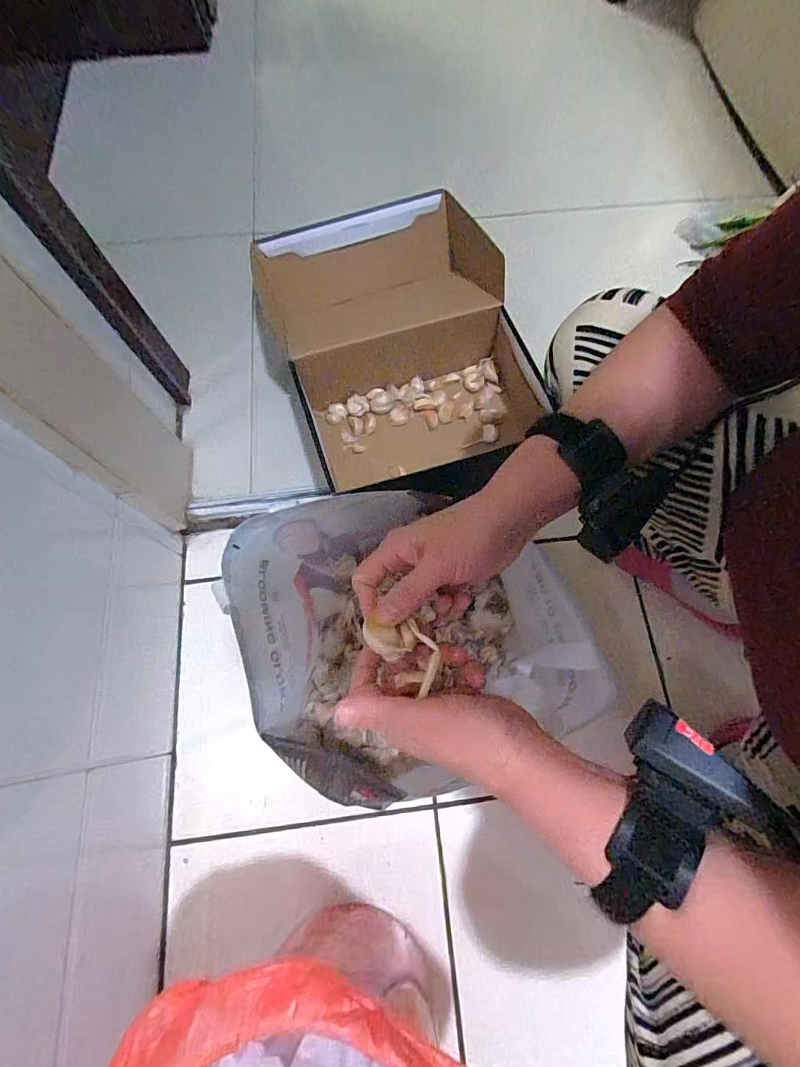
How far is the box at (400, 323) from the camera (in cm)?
68.1
